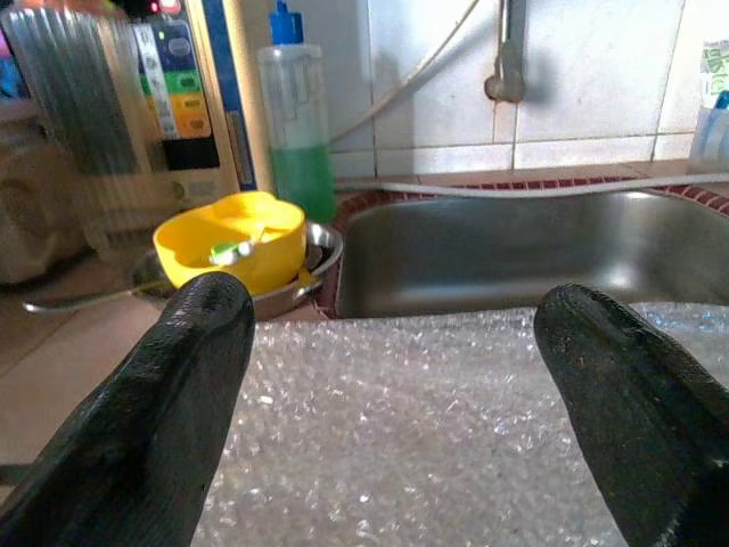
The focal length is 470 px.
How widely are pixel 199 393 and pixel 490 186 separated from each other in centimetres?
54.7

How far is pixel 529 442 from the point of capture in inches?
7.44

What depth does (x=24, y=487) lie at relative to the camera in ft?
0.17

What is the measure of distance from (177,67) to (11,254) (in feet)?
0.70

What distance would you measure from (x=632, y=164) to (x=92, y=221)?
25.44 inches

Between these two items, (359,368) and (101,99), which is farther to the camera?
(101,99)

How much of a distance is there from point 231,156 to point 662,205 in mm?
485

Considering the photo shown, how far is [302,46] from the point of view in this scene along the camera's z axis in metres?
0.41

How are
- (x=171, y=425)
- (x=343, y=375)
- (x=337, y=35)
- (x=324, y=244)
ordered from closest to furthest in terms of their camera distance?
1. (x=171, y=425)
2. (x=343, y=375)
3. (x=324, y=244)
4. (x=337, y=35)

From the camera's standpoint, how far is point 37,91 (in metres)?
0.37

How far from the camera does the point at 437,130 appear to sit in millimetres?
612

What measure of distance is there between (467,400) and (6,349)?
30.7 centimetres

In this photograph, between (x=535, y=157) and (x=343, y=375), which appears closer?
(x=343, y=375)

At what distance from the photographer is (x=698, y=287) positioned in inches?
19.30

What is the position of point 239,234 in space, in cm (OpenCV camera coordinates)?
(-10.8, -3.3, 38.6)

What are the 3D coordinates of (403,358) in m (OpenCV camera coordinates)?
(0.019, 0.045, 0.244)

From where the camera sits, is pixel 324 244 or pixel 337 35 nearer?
pixel 324 244

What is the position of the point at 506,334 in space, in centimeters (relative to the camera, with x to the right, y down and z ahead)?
(7.6, 3.4, 25.3)

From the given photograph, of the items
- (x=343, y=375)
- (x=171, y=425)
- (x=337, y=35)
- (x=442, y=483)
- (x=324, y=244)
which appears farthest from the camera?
(x=337, y=35)

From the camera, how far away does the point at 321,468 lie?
0.19m

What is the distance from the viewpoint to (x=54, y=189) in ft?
1.28

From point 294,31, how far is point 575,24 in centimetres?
36.2

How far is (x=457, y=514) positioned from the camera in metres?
0.17
